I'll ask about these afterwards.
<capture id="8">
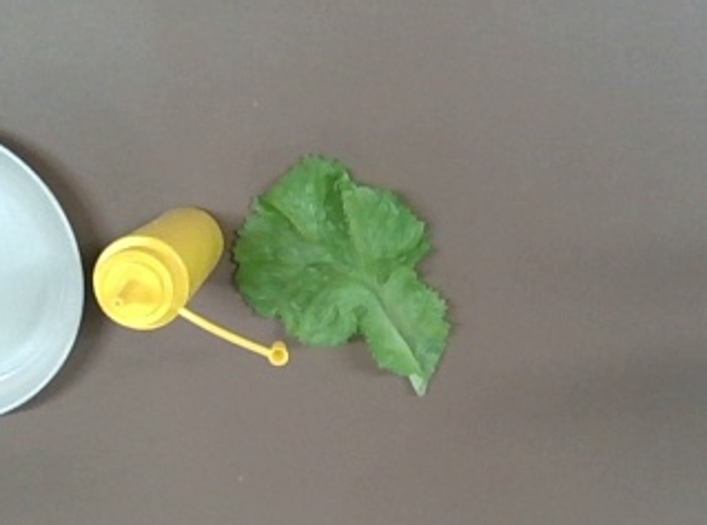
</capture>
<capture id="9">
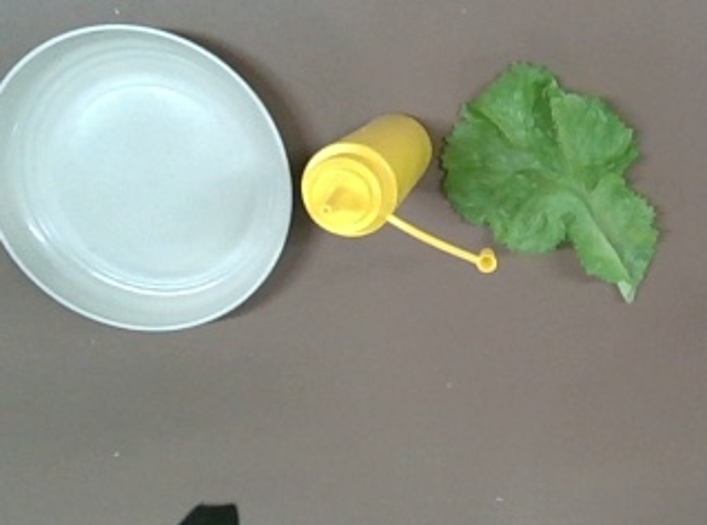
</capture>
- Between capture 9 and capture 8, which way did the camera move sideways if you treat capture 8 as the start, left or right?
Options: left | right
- left
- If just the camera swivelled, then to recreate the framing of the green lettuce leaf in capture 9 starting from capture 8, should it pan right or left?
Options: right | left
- left
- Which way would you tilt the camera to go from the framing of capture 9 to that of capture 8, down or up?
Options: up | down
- up
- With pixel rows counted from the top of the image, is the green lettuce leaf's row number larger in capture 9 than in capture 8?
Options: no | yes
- no
